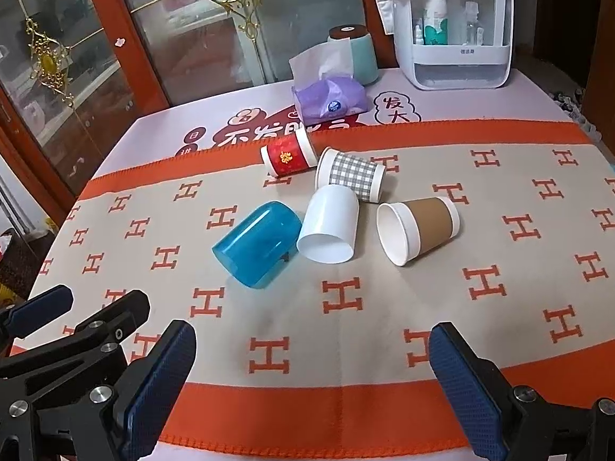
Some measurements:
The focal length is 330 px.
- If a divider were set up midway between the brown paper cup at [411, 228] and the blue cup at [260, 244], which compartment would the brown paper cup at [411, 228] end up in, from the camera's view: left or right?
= right
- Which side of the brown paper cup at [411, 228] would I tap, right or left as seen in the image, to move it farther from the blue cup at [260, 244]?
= left
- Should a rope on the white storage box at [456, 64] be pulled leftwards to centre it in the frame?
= yes
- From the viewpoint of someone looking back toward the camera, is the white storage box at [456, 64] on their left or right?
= left
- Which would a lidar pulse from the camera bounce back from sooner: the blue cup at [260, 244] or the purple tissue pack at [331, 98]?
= the blue cup
